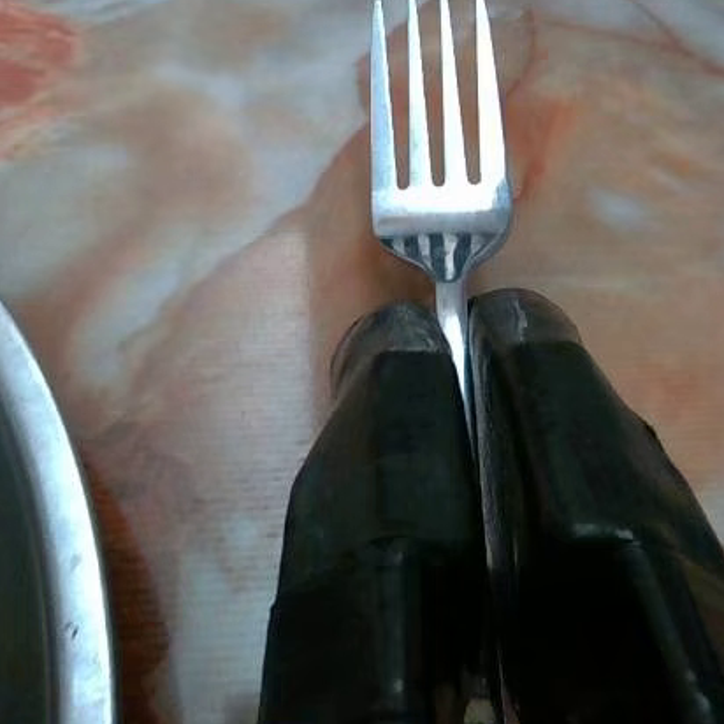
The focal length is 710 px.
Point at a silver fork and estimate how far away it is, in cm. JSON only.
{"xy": [447, 225], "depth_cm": 12.6}
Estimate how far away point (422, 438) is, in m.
0.067
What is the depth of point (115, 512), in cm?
10.5
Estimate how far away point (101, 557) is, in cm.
7.5
